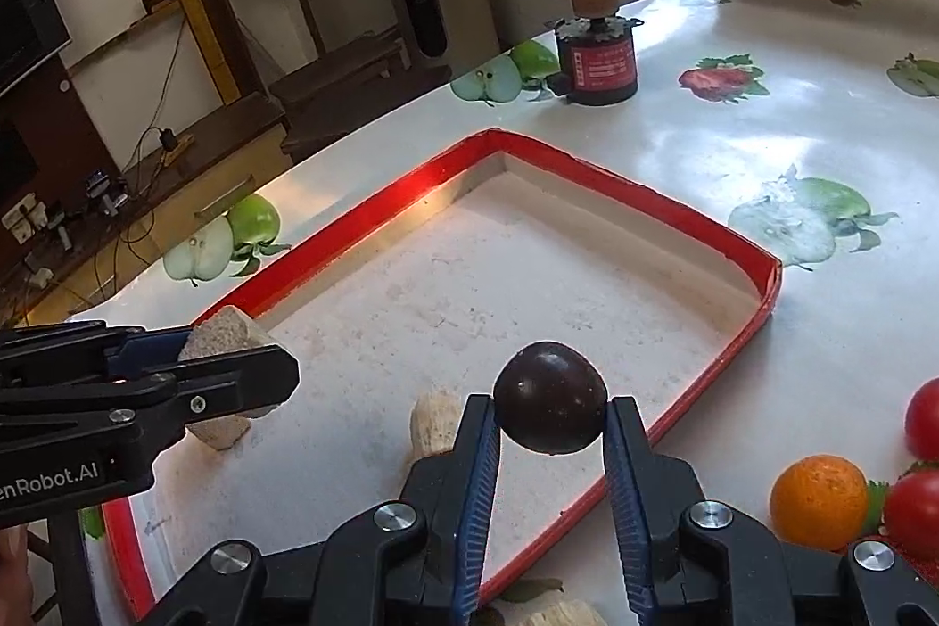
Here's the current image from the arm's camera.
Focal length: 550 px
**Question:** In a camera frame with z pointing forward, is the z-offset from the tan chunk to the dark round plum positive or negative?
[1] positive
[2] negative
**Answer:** 2

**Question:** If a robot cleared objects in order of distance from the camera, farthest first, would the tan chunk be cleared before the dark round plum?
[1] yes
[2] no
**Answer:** 1

